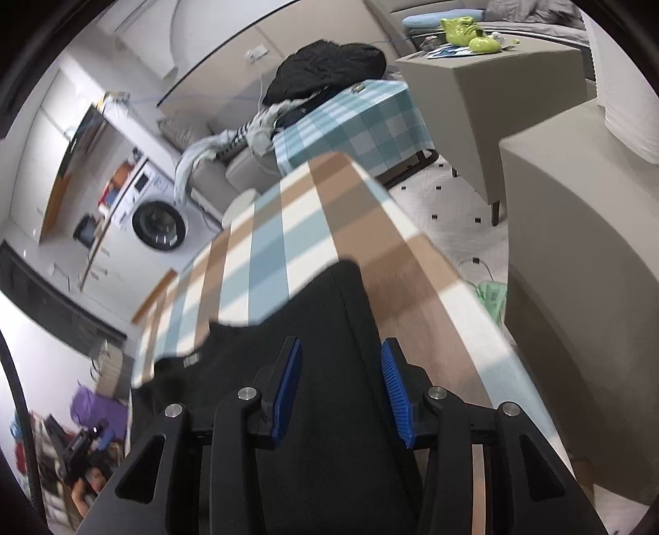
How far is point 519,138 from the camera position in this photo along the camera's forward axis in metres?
0.147

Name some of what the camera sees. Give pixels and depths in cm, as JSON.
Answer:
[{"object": "checked cloth", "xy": [264, 247], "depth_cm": 36.5}]

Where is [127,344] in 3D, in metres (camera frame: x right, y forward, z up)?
(-2.555, 2.147, -0.721)

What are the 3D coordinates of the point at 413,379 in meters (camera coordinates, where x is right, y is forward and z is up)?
(0.027, 0.086, -0.035)

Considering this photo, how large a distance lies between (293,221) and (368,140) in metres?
0.682

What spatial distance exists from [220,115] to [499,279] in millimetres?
2396

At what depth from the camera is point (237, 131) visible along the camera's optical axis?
1.415 meters

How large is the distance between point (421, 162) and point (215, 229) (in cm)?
153.3

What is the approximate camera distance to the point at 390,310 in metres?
0.200

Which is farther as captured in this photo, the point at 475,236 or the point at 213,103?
the point at 213,103

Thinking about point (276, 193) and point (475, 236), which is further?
point (475, 236)

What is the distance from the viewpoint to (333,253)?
0.896 feet

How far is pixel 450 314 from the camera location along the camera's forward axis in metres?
0.172

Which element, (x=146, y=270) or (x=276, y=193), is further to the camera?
(x=146, y=270)

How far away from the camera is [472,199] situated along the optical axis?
0.766 meters

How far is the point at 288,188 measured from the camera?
0.437 meters

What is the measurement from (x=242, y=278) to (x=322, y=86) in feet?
4.482

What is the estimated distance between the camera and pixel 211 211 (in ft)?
5.232
